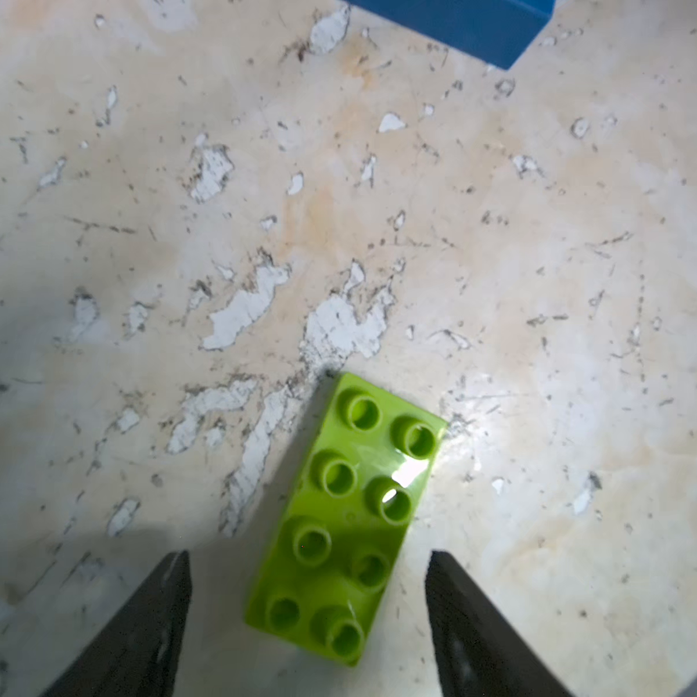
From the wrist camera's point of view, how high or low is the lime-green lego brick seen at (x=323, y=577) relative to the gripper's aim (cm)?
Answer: down: 0.3 cm
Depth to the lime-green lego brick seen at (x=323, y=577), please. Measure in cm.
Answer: around 9.8 cm
